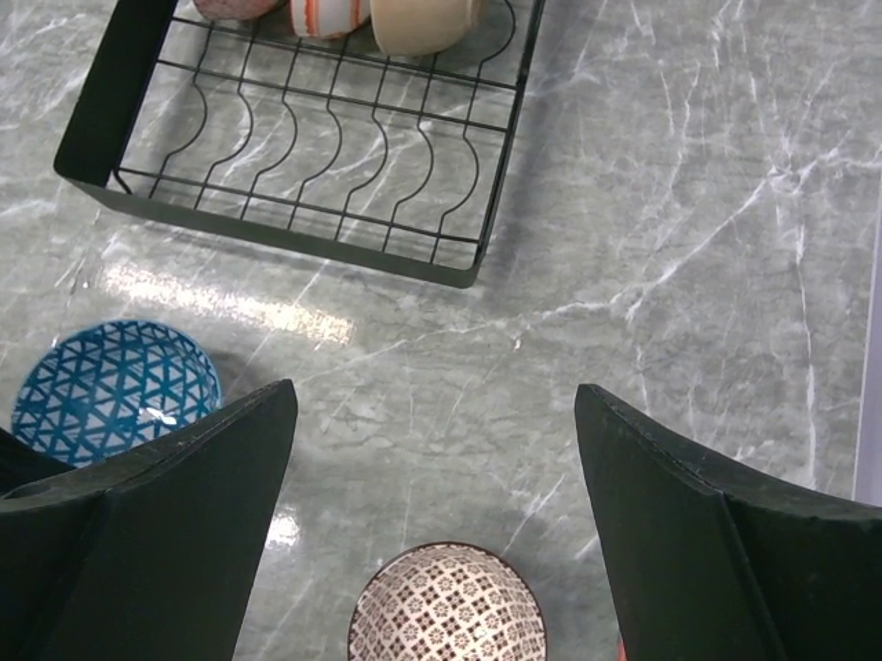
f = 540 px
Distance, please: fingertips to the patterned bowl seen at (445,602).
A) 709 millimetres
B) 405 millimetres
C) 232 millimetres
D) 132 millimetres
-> C) 232 millimetres
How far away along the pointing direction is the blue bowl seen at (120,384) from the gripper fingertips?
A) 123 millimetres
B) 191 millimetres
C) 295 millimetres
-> A) 123 millimetres
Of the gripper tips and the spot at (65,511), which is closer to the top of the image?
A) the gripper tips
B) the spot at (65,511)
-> A) the gripper tips
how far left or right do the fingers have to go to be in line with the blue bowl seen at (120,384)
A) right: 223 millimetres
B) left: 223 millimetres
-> B) left: 223 millimetres
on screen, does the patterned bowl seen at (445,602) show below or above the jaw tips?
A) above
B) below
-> B) below
